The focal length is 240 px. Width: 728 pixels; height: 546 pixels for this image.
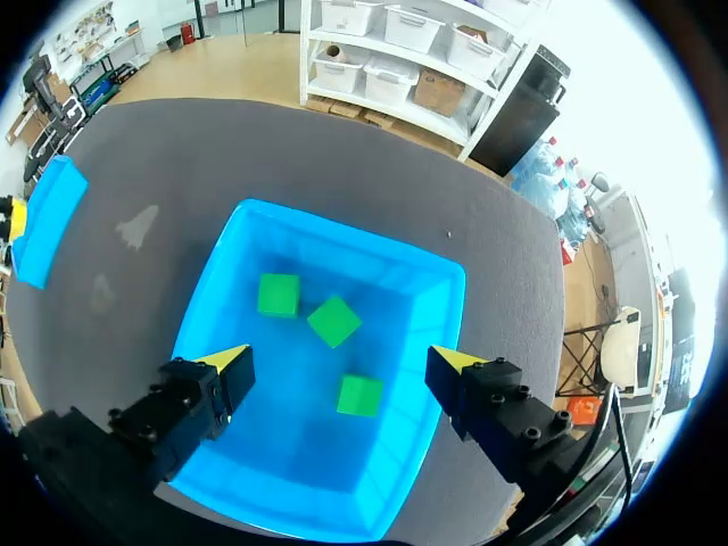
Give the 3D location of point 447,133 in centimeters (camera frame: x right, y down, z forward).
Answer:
(55.8, -76.1, 114.8)

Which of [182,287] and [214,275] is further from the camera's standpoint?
[182,287]

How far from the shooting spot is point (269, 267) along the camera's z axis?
0.207 m

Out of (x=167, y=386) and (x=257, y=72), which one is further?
(x=257, y=72)

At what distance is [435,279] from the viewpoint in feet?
0.556

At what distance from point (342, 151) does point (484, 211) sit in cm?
19.2

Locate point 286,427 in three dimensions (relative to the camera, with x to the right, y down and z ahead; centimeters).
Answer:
(-5.4, 13.6, 16.4)

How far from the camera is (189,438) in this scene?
0.044 metres

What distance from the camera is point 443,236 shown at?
0.809 ft

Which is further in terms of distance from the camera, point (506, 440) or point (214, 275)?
point (214, 275)

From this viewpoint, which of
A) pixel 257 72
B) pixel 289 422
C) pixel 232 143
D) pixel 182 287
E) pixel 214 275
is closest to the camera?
pixel 214 275

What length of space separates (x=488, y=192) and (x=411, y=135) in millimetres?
1246

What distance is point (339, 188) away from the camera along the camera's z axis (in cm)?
25.1

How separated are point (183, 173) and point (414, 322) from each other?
32.0 centimetres

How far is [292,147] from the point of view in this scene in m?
0.265

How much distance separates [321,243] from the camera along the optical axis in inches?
6.62

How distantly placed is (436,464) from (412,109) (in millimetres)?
1526

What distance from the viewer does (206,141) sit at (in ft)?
0.852

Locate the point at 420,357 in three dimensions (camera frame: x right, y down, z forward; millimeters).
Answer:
(51, 67, 163)

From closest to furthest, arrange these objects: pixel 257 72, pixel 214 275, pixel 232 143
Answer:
pixel 214 275 < pixel 232 143 < pixel 257 72

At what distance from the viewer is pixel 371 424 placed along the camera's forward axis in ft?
0.561

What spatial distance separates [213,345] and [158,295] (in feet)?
0.341

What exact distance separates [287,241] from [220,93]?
2.037 m
